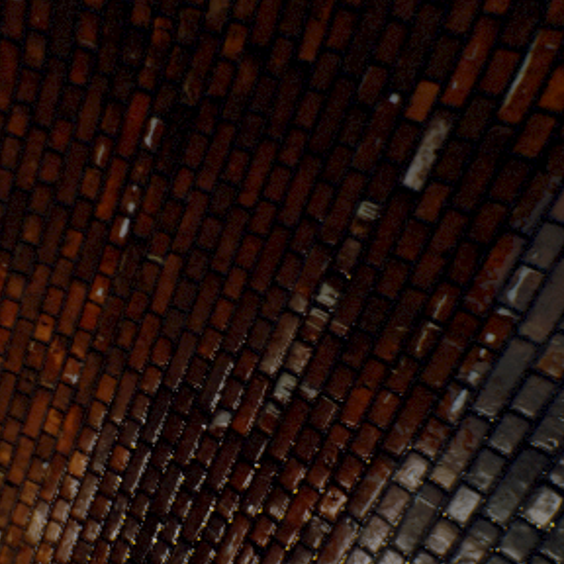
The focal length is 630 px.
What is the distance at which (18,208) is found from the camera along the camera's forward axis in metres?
2.63

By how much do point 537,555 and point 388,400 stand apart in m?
0.64

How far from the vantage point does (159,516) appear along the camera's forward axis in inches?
104

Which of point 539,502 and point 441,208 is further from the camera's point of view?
point 441,208

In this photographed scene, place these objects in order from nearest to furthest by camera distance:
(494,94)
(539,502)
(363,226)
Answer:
(539,502) < (494,94) < (363,226)

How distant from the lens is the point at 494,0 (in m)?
2.16

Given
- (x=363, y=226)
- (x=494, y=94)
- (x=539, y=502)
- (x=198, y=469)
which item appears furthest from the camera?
(x=198, y=469)

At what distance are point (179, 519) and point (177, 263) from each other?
3.67 feet

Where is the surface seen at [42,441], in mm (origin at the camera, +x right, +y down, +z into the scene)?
(-1155, 767, 2800)

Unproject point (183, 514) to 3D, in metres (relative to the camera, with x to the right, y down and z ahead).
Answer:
(-0.43, 1.02, 2.60)

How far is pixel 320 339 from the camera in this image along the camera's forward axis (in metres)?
2.37

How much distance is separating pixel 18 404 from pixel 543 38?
2.46 m

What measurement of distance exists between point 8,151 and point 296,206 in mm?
1238

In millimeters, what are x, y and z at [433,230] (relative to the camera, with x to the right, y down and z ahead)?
(475, -153, 2206)

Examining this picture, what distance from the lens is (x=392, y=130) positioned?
7.52 feet

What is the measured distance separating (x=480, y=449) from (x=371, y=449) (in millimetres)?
361

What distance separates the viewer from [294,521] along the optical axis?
7.75 ft

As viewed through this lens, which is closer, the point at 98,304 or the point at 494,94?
the point at 494,94

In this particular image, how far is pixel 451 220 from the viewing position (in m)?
2.18

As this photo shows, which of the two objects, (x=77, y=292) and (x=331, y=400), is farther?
(x=77, y=292)

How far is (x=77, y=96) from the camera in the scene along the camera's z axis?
257 cm

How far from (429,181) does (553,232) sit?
0.41m

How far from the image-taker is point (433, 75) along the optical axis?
2.25 meters
